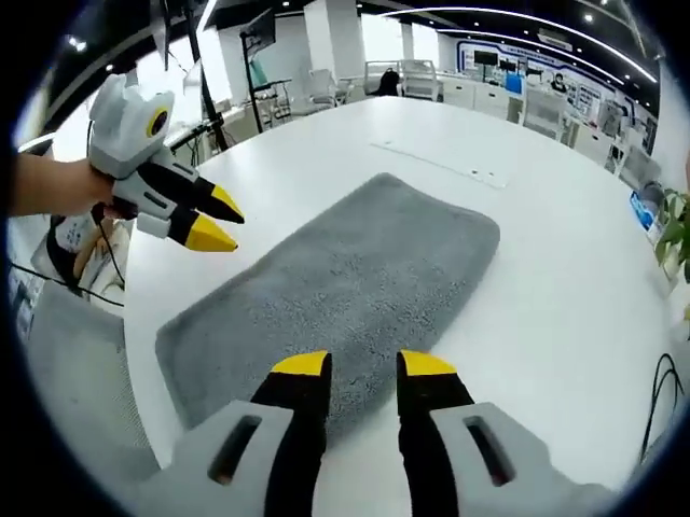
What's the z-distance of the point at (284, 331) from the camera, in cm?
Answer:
~17.6 cm.
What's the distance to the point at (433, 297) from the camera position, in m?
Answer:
~0.184 m.
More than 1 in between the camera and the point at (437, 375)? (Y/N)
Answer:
Y.
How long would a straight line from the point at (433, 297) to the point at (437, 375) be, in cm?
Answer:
~10.8 cm.
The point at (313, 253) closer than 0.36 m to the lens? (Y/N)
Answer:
Y.
